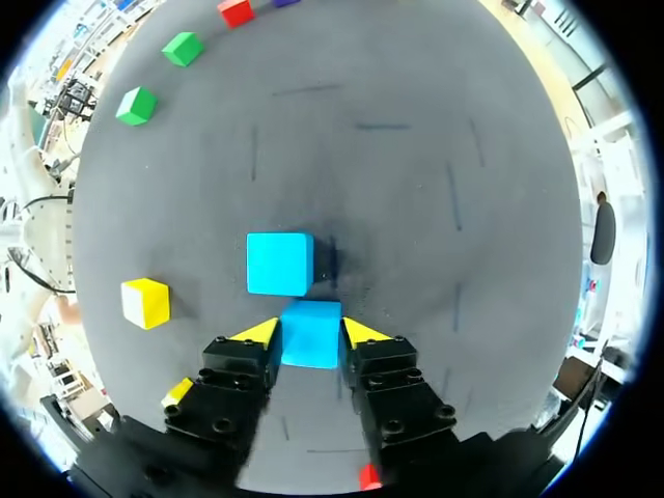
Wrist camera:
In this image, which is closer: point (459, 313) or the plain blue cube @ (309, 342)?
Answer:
the plain blue cube @ (309, 342)
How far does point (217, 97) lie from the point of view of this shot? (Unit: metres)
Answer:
0.137 m
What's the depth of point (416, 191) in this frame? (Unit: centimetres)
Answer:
12.2 cm
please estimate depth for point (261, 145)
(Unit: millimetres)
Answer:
133 mm
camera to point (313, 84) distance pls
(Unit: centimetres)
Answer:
12.9 cm
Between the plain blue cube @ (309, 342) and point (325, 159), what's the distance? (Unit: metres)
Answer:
0.104 m
